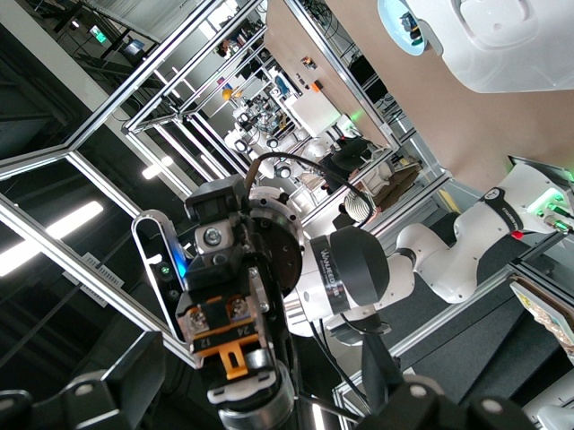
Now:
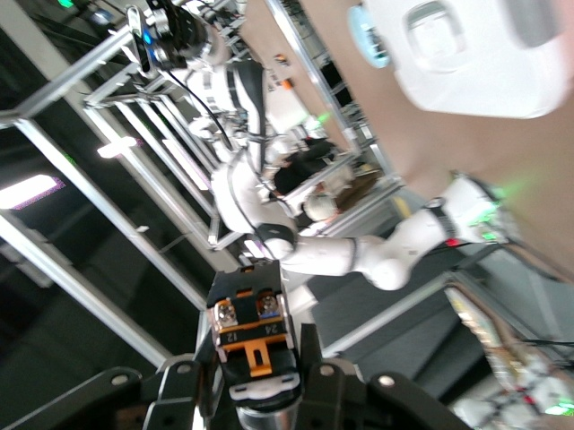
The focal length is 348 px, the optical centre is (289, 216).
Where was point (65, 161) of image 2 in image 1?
[111, 186]
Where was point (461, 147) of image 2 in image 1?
[518, 129]
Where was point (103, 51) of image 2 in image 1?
[137, 77]
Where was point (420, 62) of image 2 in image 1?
[471, 40]
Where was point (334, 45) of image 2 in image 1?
[363, 39]
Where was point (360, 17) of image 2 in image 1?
[391, 4]
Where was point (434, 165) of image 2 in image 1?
[486, 152]
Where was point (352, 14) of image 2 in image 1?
[382, 3]
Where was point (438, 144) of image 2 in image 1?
[489, 130]
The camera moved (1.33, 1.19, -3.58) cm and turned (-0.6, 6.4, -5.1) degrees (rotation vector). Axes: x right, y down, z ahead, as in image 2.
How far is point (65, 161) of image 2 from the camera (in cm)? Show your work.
In image 1: (111, 186)
Lens distortion: small
Corrected for the turn = (111, 186) rotated by (0.6, -6.4, 5.1) degrees = (62, 162)
Parallax in x = 62 - 65 = -3 px, too small to triangulate
Depth ≈ 140.1 cm
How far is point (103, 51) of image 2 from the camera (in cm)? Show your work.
In image 1: (137, 77)
Lens distortion: small
Corrected for the turn = (137, 77) rotated by (0.6, -6.4, 5.1) degrees = (102, 49)
Parallax in y = 49 - 51 = -2 px, too small to triangulate
Depth ≈ 136.1 cm
